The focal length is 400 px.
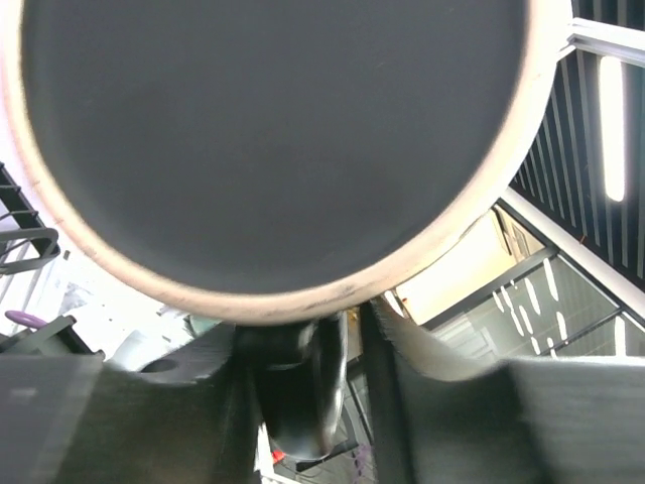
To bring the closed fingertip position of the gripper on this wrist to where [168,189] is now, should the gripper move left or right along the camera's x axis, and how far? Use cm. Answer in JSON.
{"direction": "left", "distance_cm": 2.6}

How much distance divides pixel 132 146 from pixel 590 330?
502.2 centimetres

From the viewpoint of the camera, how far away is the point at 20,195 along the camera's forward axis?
0.300 m

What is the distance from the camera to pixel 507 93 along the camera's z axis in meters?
0.066

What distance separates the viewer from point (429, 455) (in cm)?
6.3

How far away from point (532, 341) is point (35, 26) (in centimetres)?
500.5

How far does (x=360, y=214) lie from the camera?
7.1cm

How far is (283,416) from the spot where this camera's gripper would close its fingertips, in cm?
5.8

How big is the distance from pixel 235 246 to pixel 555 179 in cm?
455.3

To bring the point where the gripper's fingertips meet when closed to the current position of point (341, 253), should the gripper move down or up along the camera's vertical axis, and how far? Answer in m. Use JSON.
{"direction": "up", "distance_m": 0.017}

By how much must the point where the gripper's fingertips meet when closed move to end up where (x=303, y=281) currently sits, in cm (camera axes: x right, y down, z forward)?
(0.0, -1.2, -7.9)

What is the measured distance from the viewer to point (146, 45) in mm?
76

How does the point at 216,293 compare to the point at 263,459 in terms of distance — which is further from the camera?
the point at 263,459

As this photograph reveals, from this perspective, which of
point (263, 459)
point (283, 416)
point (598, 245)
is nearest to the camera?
point (283, 416)

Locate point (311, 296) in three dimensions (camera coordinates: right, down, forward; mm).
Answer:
(-2, 9, 69)

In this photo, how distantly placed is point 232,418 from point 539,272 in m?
5.080

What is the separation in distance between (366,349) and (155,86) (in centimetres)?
9.1

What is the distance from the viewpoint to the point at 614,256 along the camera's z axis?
12.790ft

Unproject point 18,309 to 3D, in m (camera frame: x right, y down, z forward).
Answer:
(-0.408, 0.087, 0.523)

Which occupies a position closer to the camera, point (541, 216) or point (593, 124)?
point (593, 124)

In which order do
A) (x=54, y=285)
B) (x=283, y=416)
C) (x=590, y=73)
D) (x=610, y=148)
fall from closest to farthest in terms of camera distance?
(x=283, y=416)
(x=54, y=285)
(x=590, y=73)
(x=610, y=148)

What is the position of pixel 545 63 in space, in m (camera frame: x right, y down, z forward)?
(0.036, -0.029, 0.063)

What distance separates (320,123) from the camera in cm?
7.2

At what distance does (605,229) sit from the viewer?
376.7 cm

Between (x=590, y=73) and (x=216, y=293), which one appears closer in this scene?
(x=216, y=293)

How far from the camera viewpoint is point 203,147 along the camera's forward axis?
74mm

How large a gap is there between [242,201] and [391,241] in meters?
0.028
